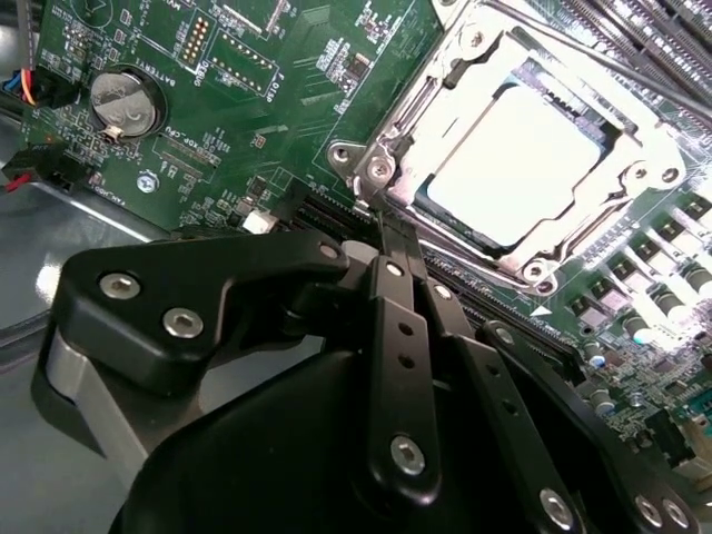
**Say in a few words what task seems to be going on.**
Working on a computer motherboard

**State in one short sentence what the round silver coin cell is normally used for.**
It keeps the clock and firmware settings powered when the computer is off.

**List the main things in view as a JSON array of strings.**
["green circuit board", "coin cell battery", "processor socket with metal frame", "black robotic hand", "memory slots", "capacitors", "cables", "grey metal surface"]

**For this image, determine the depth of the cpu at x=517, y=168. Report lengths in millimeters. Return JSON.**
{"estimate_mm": 139}

